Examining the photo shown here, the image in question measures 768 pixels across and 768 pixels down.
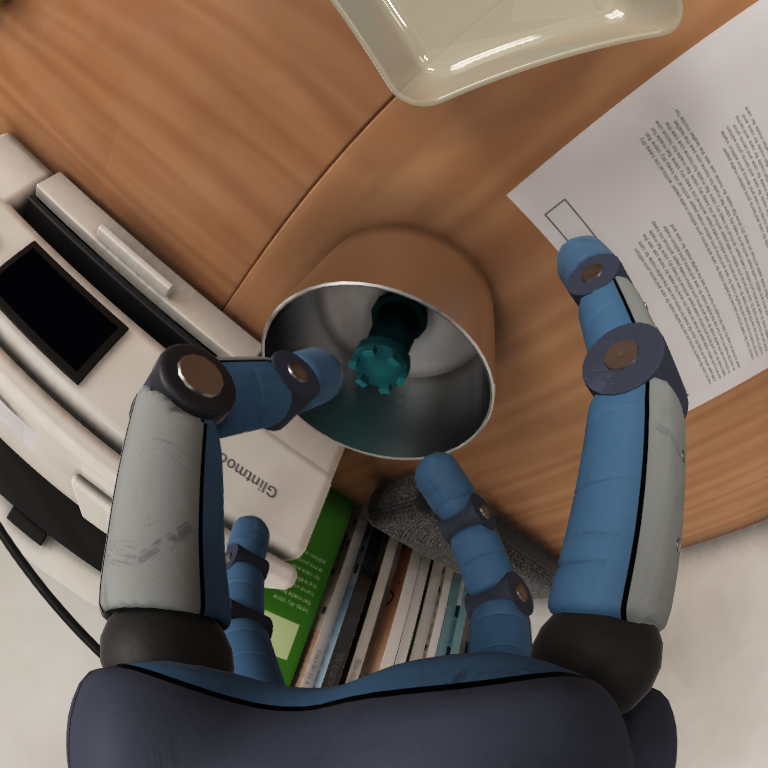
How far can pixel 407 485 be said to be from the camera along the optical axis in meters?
0.354

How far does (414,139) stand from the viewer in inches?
6.56

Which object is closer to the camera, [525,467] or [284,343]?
[284,343]

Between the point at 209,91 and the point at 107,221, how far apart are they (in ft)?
0.464

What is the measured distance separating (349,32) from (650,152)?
6.08 inches

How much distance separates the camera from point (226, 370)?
0.077 metres

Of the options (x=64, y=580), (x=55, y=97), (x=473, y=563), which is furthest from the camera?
(x=64, y=580)

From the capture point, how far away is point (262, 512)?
0.246 m

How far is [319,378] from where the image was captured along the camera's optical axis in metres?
0.110

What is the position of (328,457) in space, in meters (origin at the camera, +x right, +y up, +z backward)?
(-0.044, -0.058, -0.303)

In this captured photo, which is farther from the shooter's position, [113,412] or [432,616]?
[432,616]

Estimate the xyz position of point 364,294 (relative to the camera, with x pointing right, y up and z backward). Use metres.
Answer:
(-0.012, 0.056, -0.241)

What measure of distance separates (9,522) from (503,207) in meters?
0.617

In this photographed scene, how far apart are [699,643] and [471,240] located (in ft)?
1.630

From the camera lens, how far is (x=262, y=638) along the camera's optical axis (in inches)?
3.98

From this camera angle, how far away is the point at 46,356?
0.179 meters

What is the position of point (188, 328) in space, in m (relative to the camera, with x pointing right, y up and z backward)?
(-0.145, 0.041, -0.263)

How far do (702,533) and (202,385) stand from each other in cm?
53.0

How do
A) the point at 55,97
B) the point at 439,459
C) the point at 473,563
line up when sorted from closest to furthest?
the point at 473,563, the point at 439,459, the point at 55,97

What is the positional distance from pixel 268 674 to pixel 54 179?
36.2 centimetres

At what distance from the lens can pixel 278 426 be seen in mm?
103

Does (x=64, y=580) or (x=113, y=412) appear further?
(x=64, y=580)

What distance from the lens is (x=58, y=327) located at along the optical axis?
0.619 feet
